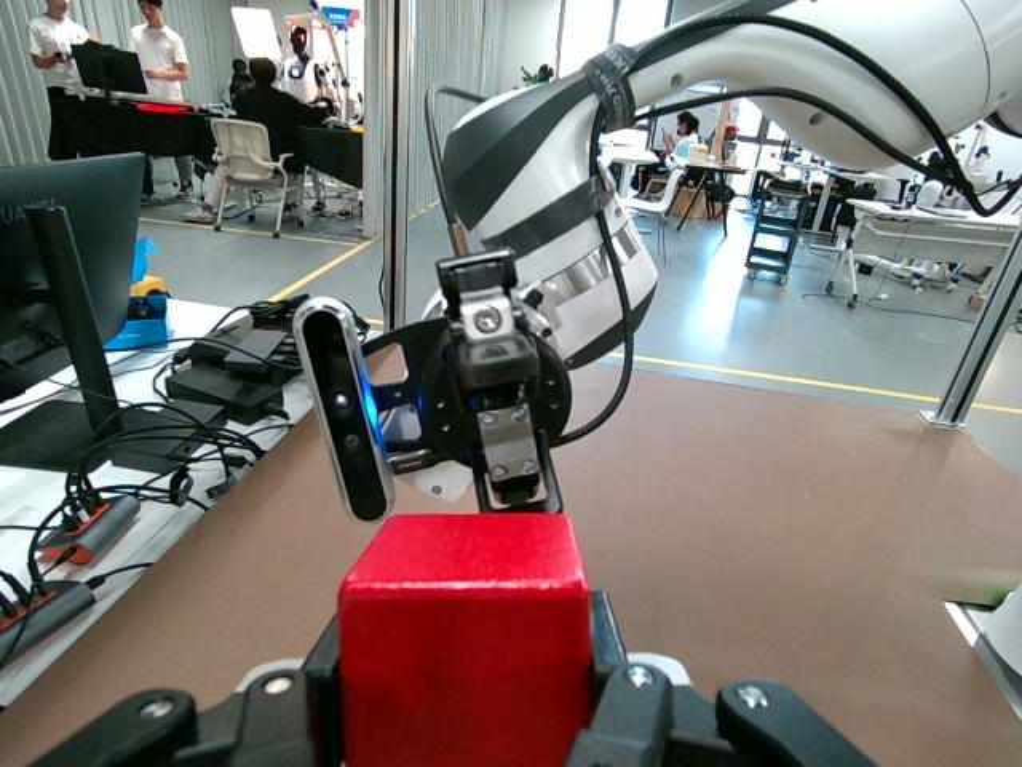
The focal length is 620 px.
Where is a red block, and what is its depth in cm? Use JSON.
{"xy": [467, 647], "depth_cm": 11.7}
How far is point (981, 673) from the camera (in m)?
0.671
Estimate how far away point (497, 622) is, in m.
0.117
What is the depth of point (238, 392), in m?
1.042
